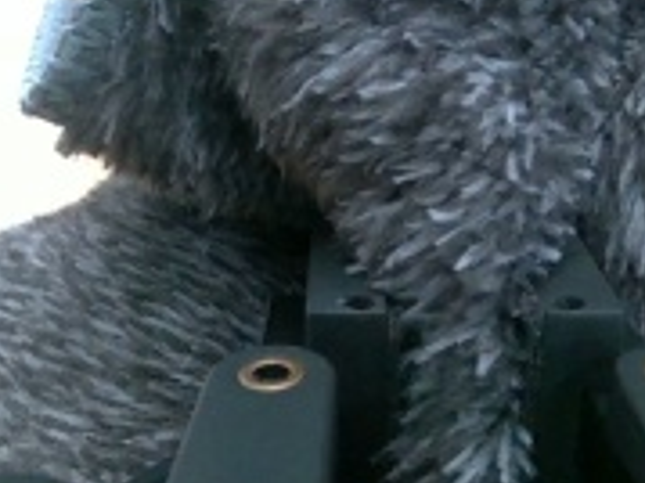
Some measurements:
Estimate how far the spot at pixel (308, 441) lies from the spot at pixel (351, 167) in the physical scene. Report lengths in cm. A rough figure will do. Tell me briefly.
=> 4 cm
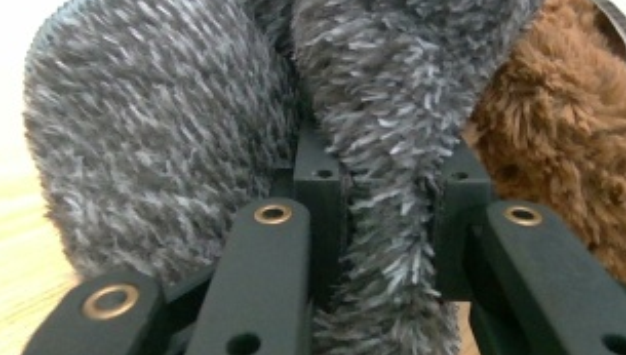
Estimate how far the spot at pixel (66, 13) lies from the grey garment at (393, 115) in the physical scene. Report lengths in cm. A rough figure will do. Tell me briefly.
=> 8 cm
